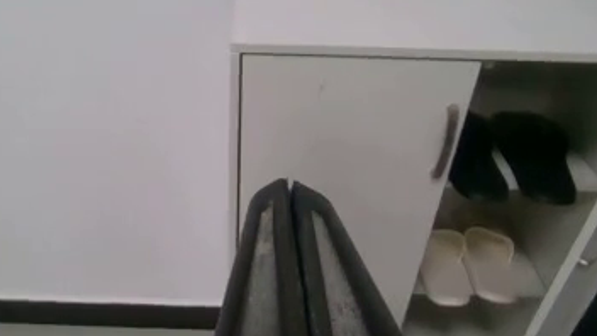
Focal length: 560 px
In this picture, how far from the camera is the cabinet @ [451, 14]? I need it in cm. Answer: approximately 67.5 cm
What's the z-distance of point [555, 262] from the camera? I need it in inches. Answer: approximately 35.4 in
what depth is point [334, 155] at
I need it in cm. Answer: approximately 64.8 cm
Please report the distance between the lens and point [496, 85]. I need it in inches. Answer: approximately 37.5 in
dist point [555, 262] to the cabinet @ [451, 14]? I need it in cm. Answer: approximately 45.2 cm
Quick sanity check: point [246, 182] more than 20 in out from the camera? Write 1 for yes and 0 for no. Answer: 1
